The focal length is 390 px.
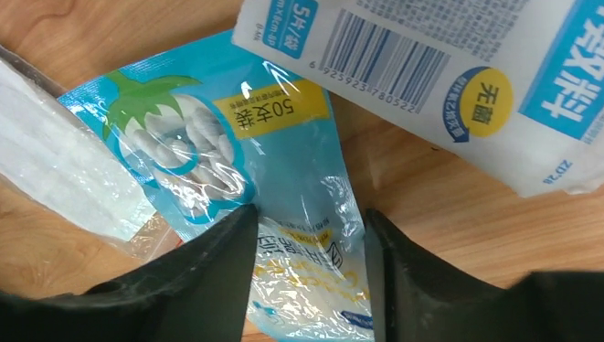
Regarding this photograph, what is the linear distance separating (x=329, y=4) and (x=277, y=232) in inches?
3.31

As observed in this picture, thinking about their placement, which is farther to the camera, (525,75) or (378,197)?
(378,197)

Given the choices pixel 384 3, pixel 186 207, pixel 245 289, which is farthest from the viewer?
pixel 186 207

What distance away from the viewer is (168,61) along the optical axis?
0.122m

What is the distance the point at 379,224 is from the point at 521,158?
43mm

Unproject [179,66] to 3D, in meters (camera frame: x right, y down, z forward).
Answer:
(-0.037, -0.032, 0.121)

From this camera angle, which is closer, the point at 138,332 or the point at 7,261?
the point at 138,332

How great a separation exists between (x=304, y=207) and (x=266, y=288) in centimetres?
5.6

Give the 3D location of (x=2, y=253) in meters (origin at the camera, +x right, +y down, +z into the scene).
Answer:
(-0.201, 0.056, 0.274)

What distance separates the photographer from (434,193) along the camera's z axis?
13.3cm

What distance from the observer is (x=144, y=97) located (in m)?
0.131

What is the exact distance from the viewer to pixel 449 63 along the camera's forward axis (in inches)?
3.48

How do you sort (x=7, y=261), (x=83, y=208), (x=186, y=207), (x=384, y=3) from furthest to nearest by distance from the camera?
(x=7, y=261) → (x=83, y=208) → (x=186, y=207) → (x=384, y=3)

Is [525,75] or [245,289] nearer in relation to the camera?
[525,75]

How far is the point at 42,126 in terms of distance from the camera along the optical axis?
16.6 cm

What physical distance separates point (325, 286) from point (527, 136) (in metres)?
0.096

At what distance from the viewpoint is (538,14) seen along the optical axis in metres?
0.078

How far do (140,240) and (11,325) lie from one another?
17.4cm

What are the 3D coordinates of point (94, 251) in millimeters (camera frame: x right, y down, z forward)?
(-119, 46, 233)

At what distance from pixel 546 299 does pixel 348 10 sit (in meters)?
0.074

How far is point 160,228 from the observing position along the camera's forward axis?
192 mm

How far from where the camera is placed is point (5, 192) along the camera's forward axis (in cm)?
22.1

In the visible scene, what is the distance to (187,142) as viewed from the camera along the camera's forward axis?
5.28 inches
